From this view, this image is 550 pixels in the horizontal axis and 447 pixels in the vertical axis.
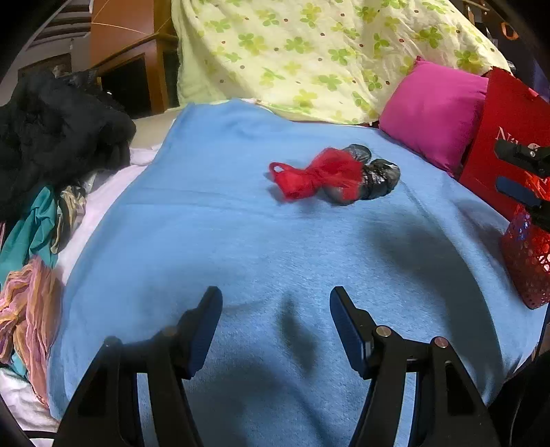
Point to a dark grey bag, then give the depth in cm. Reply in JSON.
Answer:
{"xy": [376, 178], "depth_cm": 25.2}

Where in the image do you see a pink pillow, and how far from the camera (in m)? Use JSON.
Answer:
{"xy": [433, 113], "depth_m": 0.357}

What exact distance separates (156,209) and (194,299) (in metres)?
0.169

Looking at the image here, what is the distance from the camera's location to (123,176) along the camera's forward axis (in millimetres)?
406

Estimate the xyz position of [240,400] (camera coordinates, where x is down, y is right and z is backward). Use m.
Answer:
(0.120, -0.025, -0.118)

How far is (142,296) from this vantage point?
0.180m

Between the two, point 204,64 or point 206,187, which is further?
point 204,64

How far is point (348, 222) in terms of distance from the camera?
251 mm

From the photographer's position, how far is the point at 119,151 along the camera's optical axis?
0.427 m

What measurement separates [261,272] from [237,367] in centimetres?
9.4

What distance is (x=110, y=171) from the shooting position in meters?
0.417

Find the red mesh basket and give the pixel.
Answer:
(526,254)

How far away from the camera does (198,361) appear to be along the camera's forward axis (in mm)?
71

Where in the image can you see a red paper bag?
(507,109)

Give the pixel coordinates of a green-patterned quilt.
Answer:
(309, 51)

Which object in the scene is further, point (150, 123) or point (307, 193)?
point (150, 123)

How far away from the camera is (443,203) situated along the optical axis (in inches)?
11.02

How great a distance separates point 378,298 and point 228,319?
0.138 metres

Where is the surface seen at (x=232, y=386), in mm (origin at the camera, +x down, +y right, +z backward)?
(112, -31, -126)

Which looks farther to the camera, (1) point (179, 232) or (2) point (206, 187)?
(2) point (206, 187)

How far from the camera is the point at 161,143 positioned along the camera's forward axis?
491 millimetres

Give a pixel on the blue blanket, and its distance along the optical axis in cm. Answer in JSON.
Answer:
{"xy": [240, 240], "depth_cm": 23.5}

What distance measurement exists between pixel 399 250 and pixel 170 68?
3.475 ft
